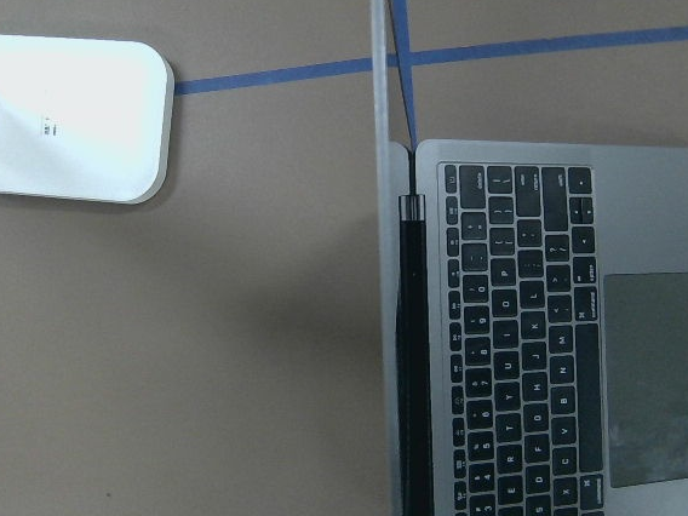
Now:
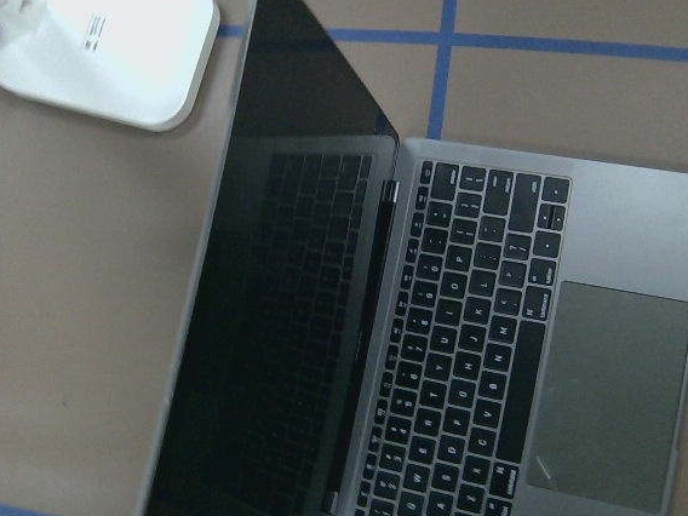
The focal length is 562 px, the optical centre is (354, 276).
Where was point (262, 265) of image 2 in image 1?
moved
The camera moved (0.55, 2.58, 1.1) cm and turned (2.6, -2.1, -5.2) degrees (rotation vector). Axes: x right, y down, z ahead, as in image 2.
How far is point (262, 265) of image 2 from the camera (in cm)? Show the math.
Match in image 1: it moved, so can't triangulate
Estimated depth ≈ 23.5 cm
